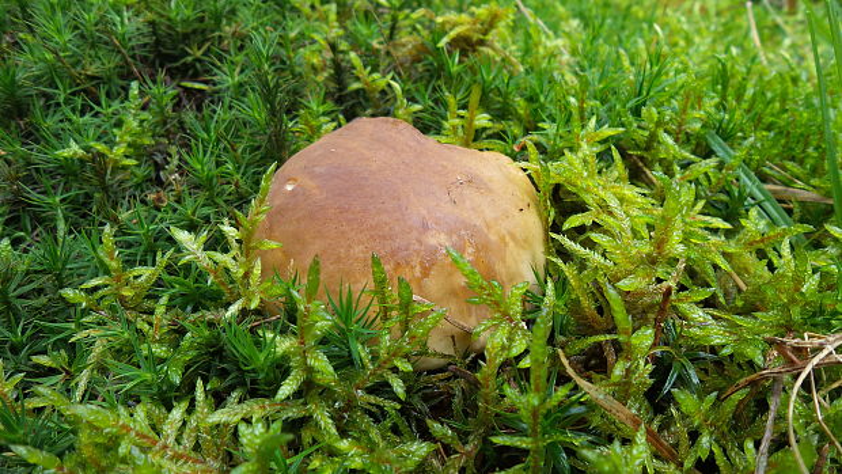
What is the distance between the camera and the brown mushroom cap?
(A) 16.8 in
(B) 4.8 in
(C) 31.3 in
(D) 9.0 in
(D) 9.0 in
What distance separates the point at (94, 162) from the camera?
(A) 15.7 in
(B) 22.5 in
(C) 10.9 in
(D) 7.6 in
(C) 10.9 in
What's the depth to the point at (95, 128)?
(A) 11.8 in
(B) 5.5 in
(A) 11.8 in
Checking: how far is the point at (489, 235) from my camera right now?
(A) 14.5 in
(B) 9.3 in
(B) 9.3 in
Guess how far the point at (486, 247) is from the lens.
(A) 9.2 in
(B) 17.5 in
(A) 9.2 in
